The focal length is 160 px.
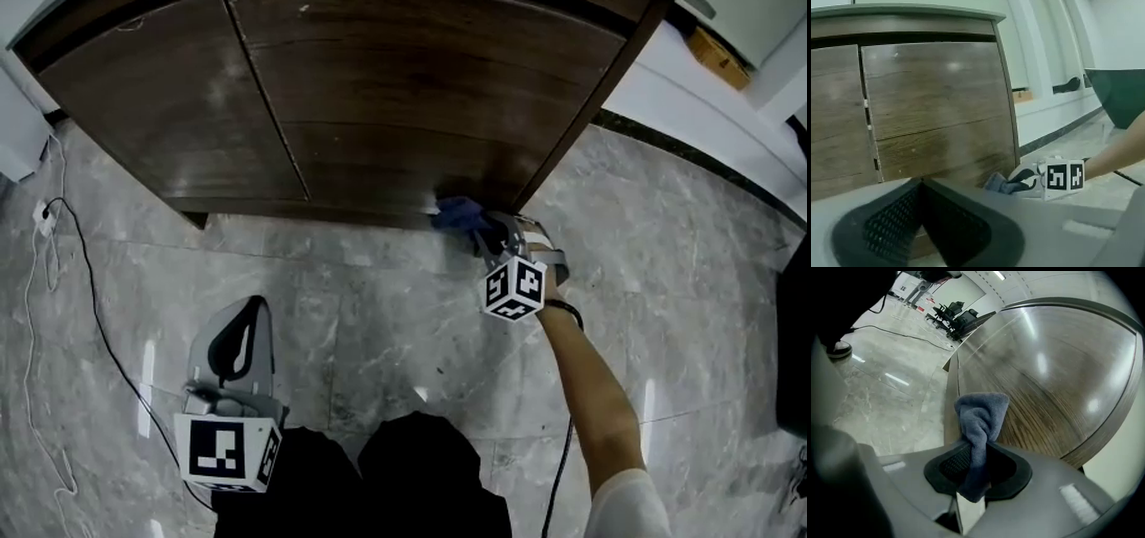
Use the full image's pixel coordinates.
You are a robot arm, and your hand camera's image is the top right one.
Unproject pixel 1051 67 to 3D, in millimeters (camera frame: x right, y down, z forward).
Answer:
(925, -740, 1865)

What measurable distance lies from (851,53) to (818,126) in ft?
0.525

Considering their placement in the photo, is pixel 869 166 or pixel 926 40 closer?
pixel 869 166

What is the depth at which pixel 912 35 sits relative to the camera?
27.9 cm

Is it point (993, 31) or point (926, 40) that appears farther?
point (993, 31)

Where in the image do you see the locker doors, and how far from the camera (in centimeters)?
(860, 121), 24.1 centimeters

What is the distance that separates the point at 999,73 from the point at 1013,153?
228mm

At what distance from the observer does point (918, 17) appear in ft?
0.888

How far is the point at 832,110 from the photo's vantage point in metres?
0.204

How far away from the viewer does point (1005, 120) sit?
45.4cm

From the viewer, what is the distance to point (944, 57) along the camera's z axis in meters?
0.326

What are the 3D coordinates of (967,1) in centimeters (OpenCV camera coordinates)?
(-0.3, -115.1, 113.3)

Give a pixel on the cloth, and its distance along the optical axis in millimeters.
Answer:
(999, 182), 457 millimeters

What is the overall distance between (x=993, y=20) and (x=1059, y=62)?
199.0 cm

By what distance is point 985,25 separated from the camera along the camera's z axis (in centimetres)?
37.7

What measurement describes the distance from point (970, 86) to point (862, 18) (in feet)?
0.956

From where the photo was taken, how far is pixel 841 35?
18.5 cm

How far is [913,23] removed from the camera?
0.267 metres

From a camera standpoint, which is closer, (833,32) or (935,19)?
(833,32)
